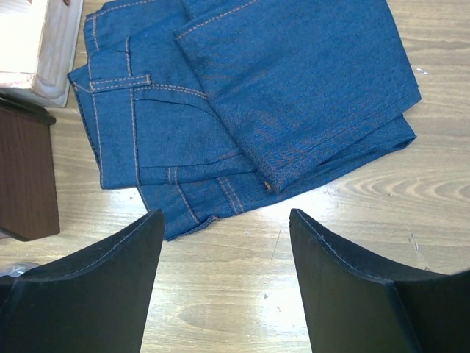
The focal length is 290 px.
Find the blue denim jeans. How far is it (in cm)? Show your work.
Location: (229, 107)
Endpoints: (89, 137), (399, 37)
Size in the image = sqrt((399 - 89)^2 + (137 - 37)^2) = 326 px
Actual size: about 33.6 cm
Distance = focal length * actual size / size in the image = 290 * 33.6 / 326 = 29.9 cm
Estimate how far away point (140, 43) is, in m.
0.29
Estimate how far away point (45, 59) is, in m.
0.28
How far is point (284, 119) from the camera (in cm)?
28.1
